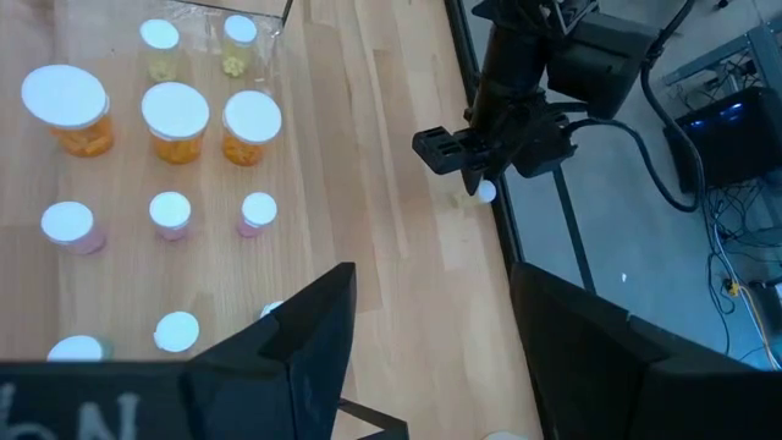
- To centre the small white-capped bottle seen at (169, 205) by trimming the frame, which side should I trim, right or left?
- Right.
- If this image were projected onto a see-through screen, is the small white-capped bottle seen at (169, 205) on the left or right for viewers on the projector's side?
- Left.
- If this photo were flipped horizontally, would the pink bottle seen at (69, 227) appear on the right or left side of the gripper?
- Right.
